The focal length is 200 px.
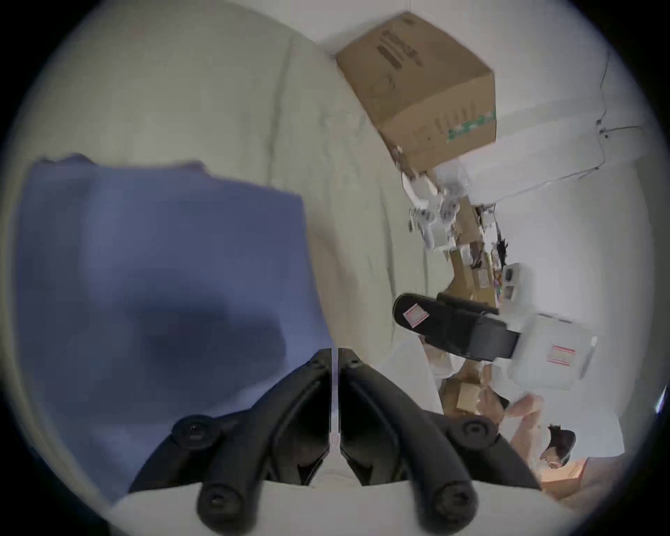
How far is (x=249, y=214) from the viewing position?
0.15 m

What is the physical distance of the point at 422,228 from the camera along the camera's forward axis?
0.56 meters

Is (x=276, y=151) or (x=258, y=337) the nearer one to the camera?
(x=258, y=337)

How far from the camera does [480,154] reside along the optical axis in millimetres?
1447

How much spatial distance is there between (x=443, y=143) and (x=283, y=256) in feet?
2.99

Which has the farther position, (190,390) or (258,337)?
(258,337)

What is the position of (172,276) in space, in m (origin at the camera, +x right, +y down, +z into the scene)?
(-0.102, 0.005, 0.098)

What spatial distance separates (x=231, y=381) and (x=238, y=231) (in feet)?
0.36

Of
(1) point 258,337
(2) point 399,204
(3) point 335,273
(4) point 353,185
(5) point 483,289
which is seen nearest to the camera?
(1) point 258,337

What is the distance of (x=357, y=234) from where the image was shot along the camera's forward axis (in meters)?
0.28

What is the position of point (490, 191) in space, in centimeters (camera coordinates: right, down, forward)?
(181.9, -91.1, 175.2)

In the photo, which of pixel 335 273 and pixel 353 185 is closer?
pixel 335 273

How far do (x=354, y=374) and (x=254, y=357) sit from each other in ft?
0.28

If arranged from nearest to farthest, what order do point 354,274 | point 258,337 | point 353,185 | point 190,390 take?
point 190,390, point 258,337, point 354,274, point 353,185

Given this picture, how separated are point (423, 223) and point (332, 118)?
1.313ft

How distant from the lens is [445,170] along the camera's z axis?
99.0cm

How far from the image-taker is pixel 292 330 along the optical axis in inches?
6.31

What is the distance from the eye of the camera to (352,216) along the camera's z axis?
278mm

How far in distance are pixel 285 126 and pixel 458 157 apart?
1.00m

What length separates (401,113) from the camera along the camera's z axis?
506 mm

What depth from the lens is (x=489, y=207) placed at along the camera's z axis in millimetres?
1929

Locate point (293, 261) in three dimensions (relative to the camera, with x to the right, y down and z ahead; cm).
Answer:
(-3.8, -0.7, 17.9)

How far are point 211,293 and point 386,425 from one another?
4.91 inches
